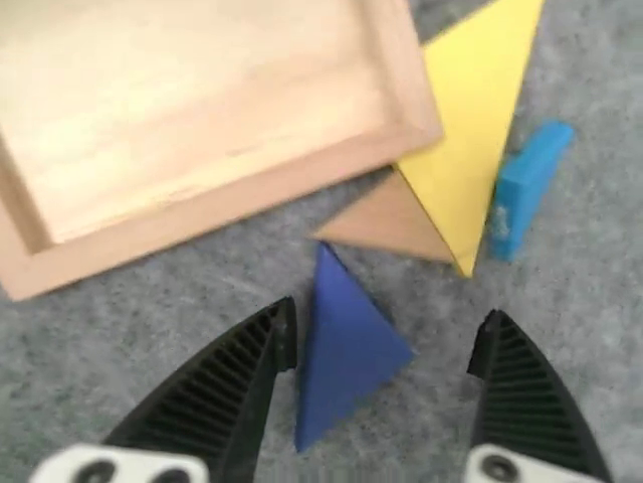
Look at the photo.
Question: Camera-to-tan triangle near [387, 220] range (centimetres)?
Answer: 13.5 cm

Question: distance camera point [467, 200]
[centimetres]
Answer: 14.1 cm

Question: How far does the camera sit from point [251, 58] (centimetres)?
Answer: 12.4 cm

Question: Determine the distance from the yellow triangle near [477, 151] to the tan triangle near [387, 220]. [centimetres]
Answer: 3.6 cm

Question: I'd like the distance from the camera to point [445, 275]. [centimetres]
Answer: 15.2 cm

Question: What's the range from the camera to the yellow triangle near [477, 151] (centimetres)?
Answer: 14.0 cm

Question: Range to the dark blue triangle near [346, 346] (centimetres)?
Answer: 13.8 cm

